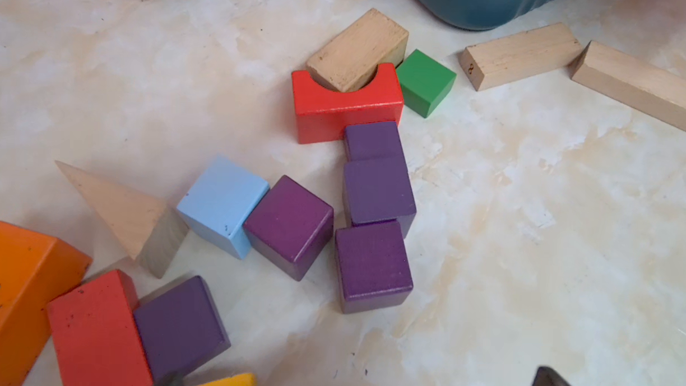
One statement says the red block near [96, 350] is right of the image centre; another says it is left. Which should be rejected, the second or the first? the first
In this frame rotated by 180 degrees, is the purple cube near [372, 263] to the right or left of the red block near [96, 350]? left
